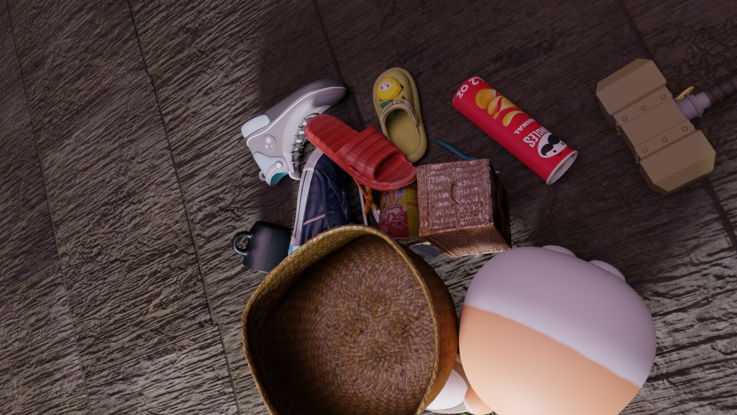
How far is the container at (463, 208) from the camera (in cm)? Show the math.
Edge pixels: (463, 160), (463, 256)
True size across the view ≈ 15.6 cm
Size in pixels = 256 − 160 = 96 px
Focal length ≈ 530 px
Distance = focal length × true size / size in pixels = 530 × 15.6 / 96 = 86.1 cm
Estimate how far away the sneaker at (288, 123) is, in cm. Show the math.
Edge pixels: (249, 149), (346, 89)
True size across the view ≈ 23.7 cm
Size in pixels = √((346 − 249)² + (149 − 89)²) = 114 px
Distance = focal length × true size / size in pixels = 530 × 23.7 / 114 = 110.2 cm
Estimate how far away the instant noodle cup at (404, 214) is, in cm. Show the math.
Edge pixels: (409, 185), (409, 245)
True size across the view ≈ 11.2 cm
Size in pixels = 245 − 185 = 60 px
Distance = focal length × true size / size in pixels = 530 × 11.2 / 60 = 98.9 cm
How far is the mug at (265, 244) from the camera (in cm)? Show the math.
Edge pixels: (232, 245), (289, 245)
True size across the view ≈ 12.0 cm
Size in pixels = 289 − 232 = 57 px
Distance = focal length × true size / size in pixels = 530 × 12.0 / 57 = 111.6 cm
